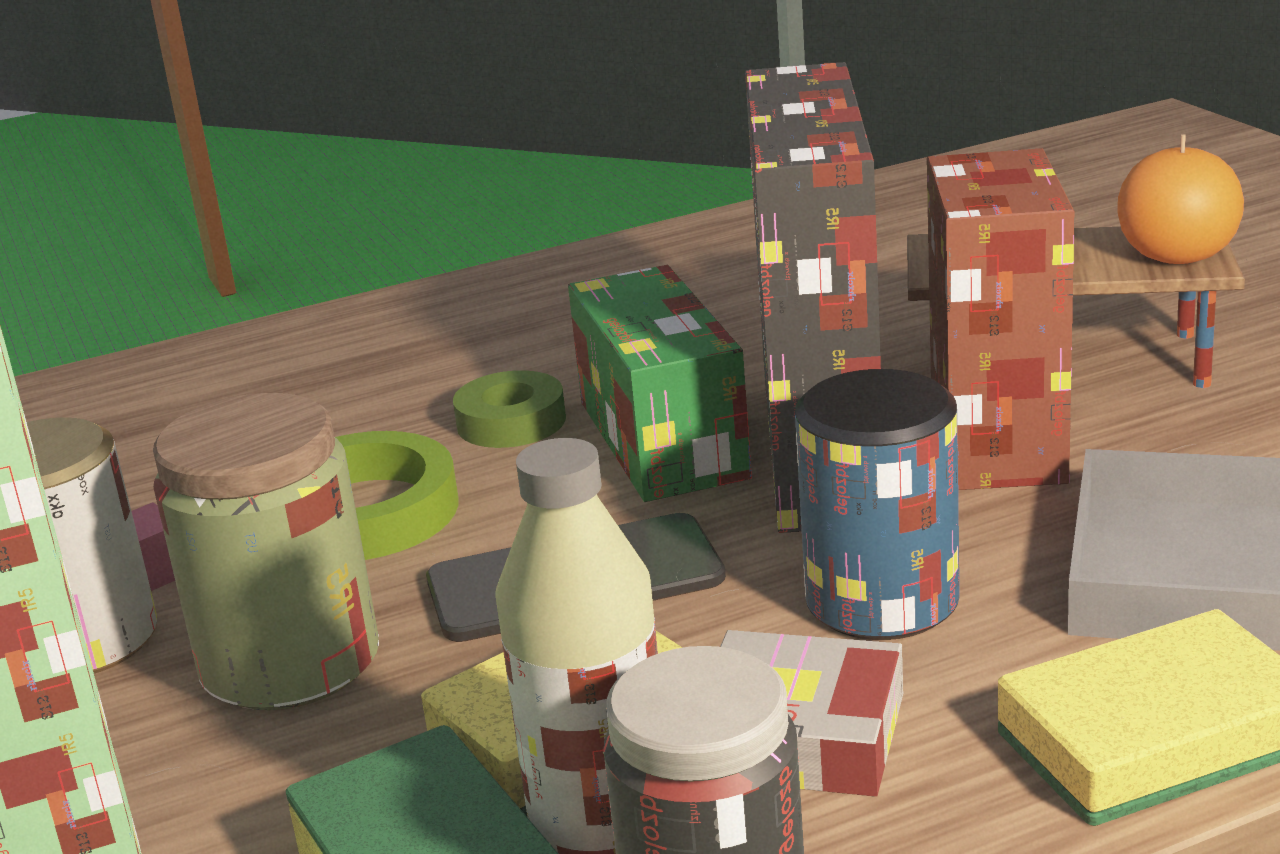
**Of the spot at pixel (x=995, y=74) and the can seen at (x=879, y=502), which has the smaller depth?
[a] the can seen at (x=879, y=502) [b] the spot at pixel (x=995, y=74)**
a

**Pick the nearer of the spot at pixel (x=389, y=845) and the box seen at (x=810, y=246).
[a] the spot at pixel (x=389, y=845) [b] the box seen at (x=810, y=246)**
a

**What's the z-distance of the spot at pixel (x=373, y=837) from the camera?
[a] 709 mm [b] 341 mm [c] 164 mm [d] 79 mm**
a

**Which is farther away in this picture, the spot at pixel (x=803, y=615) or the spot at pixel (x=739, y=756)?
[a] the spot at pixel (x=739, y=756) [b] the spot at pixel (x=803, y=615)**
b

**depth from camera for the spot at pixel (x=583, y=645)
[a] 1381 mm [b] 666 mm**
b

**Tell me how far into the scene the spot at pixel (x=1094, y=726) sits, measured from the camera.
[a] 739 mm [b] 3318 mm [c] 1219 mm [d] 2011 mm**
a

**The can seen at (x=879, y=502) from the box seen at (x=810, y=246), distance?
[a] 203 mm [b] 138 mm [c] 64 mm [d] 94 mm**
b

